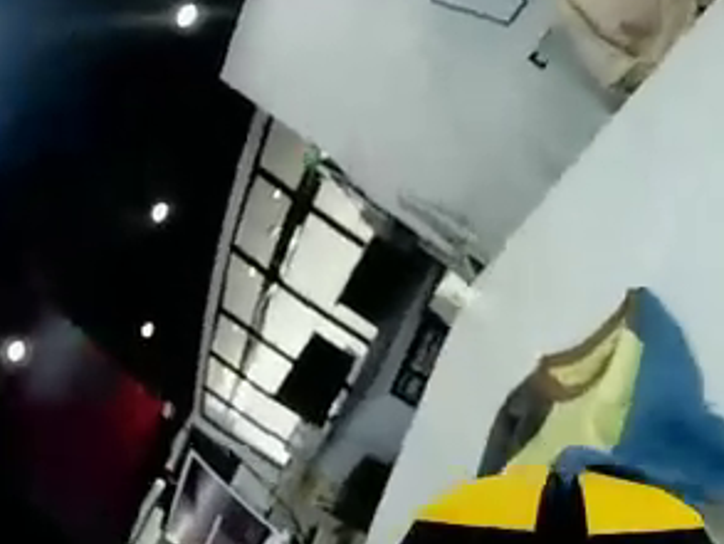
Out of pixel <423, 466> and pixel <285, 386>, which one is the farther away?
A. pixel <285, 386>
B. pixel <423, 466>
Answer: A. pixel <285, 386>
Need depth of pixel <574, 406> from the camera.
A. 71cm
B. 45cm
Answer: B. 45cm
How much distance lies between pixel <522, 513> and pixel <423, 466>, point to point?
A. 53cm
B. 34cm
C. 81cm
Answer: C. 81cm
